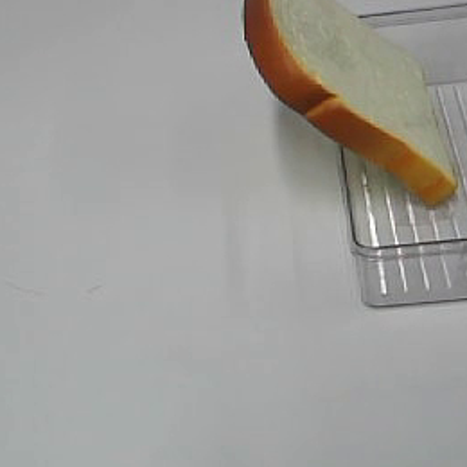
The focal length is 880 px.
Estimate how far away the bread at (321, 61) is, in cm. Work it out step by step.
Real size ≈ 13.7 cm
Endpoints: (244, 5), (449, 153)
Size in pixels = sqrt((449 - 244)^2 + (153 - 5)^2) = 253 px
Distance = focal length * real size / size in pixels = 880 * 13.7 / 253 = 47.7 cm
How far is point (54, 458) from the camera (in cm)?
40.6
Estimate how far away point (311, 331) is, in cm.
44.2
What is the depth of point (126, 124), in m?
0.56
